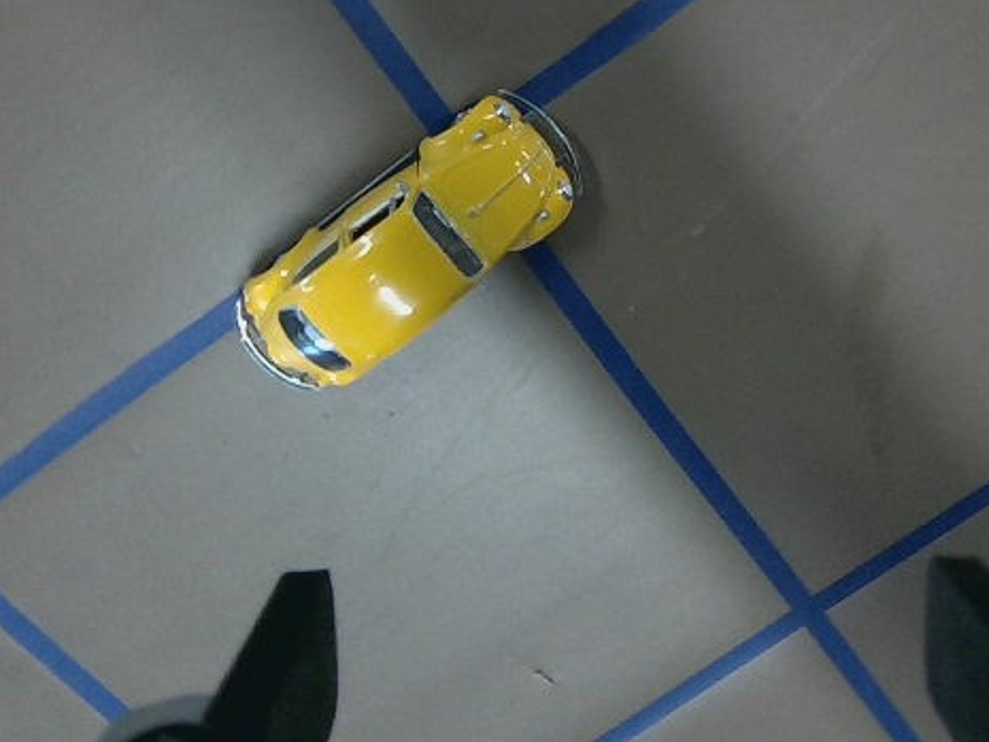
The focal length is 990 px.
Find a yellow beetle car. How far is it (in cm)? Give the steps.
Position in the image: (485, 188)
Opposite edges: (258, 361), (560, 130)
Apparent size = √((560 − 258)² + (361 − 130)²) = 380 px
Real size ≈ 12.4 cm
Distance from the camera = focal length × real size ÷ apparent size = 990 × 12.4 ÷ 380 = 32.3 cm
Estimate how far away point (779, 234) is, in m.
0.34
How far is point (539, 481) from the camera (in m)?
0.35
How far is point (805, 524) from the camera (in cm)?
36.7
